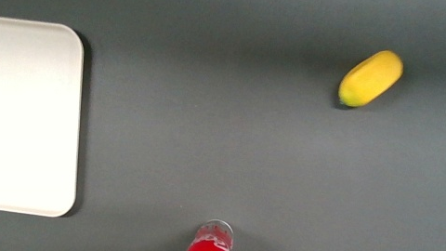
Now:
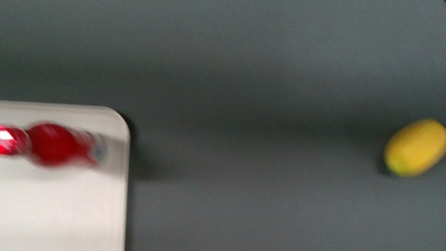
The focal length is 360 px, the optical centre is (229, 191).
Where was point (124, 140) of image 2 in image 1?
[79, 61]
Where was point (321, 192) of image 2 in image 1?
[274, 122]
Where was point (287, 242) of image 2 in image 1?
[237, 170]
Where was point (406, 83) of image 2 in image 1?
[367, 12]
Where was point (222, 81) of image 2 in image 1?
[178, 2]
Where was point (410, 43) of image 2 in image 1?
out of view
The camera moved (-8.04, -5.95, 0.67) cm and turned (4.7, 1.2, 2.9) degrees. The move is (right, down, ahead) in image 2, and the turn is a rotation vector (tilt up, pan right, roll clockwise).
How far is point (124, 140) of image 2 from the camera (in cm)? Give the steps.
In image 1: (79, 61)
Lens distortion: small
Corrected for the turn = (79, 61) rotated by (-4.7, -1.2, -2.9) degrees = (68, 100)
Disparity in x = 68 - 124 = -56 px
Pixels from centre = 68 - 229 = -161 px
Depth = (focal length × move right - pixels from centre × move ahead) / disparity = (360 × (-8.04) - (-161) × 0.67) / (-56) = (-2894.4 - (-107.87)) / (-56) = -2786.53 / (-56) = 49.8 cm
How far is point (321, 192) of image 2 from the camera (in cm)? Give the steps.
In image 1: (274, 122)
Lens distortion: small
Corrected for the turn = (274, 122) rotated by (-4.7, -1.2, -2.9) degrees = (263, 150)
Disparity in x = 263 - 321 = -58 px
Pixels from centre = 263 - 229 = 34 px
Depth = (focal length × move right - pixels from centre × move ahead) / disparity = (360 × (-8.04) - 34 × 0.67) / (-58) = (-2894.4 - 22.78) / (-58) = -2917.18 / (-58) = 50.3 cm
